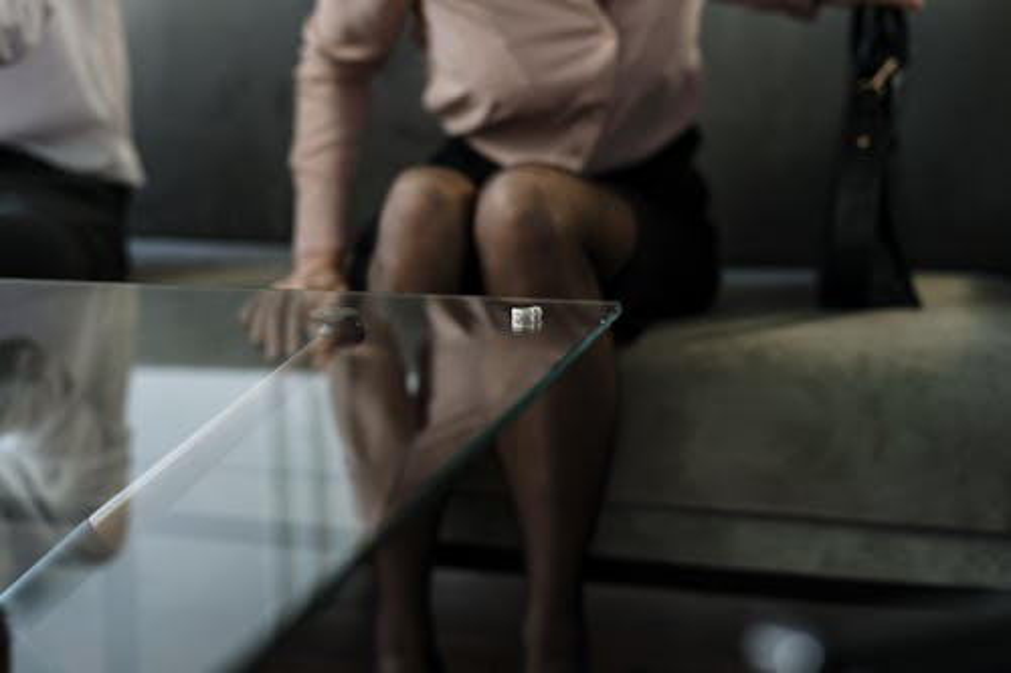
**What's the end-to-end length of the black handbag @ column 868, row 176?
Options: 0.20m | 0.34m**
0.34m

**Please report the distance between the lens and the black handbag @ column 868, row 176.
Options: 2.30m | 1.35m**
2.30m

